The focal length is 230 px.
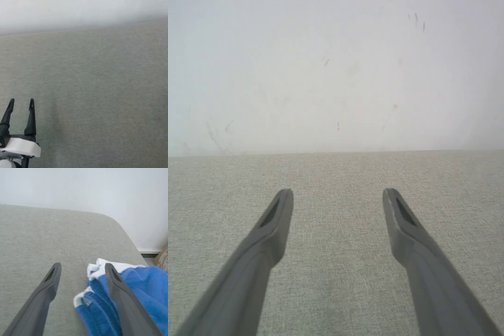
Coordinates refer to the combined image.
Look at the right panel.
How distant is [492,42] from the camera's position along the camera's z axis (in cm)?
44.7

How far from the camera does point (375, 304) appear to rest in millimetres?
163

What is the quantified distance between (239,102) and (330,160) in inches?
9.41

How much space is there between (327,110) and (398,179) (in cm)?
24.8

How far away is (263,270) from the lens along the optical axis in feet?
0.248

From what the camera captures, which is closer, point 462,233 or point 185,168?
point 462,233

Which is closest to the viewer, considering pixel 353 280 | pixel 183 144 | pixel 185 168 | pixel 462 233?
pixel 353 280

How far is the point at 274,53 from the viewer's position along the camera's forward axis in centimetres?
41.6

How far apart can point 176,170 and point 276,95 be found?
0.226 meters

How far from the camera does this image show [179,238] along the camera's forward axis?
210 mm

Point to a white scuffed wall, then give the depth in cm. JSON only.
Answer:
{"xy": [329, 70], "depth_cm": 44.2}

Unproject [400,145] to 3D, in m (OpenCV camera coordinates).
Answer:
(0.157, -0.053, 0.558)

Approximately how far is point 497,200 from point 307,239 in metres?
0.232

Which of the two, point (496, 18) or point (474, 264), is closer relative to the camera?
point (474, 264)

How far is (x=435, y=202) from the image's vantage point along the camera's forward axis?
263mm

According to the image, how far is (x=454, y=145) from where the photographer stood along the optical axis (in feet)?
1.910

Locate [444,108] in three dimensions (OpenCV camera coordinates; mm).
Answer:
(249, -137, 519)

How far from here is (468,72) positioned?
1.564 ft
